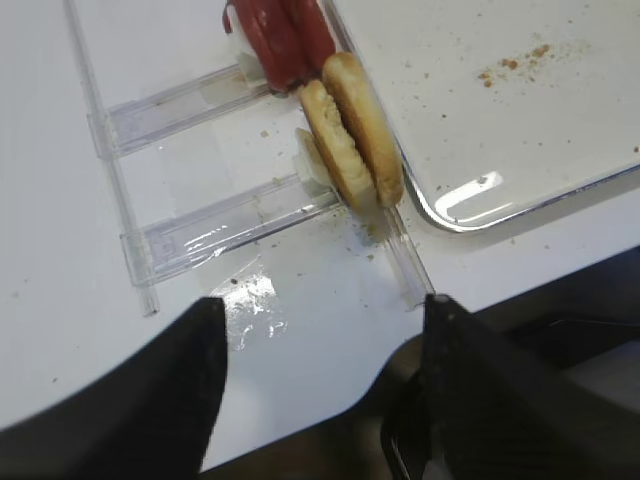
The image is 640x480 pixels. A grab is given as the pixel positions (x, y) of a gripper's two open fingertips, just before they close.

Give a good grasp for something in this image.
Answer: [[301, 152], [395, 114]]

